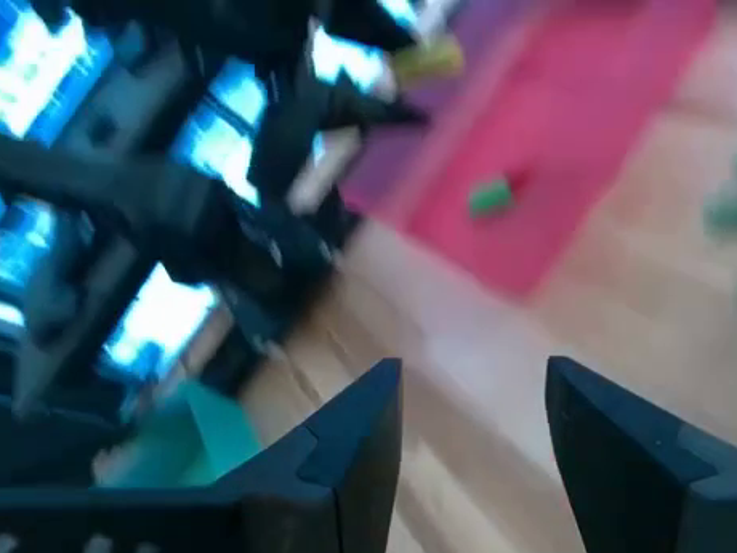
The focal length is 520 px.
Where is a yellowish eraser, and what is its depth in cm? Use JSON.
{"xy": [430, 61], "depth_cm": 35.4}
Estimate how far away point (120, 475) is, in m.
0.476
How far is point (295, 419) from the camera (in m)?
0.441
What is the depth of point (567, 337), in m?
0.312
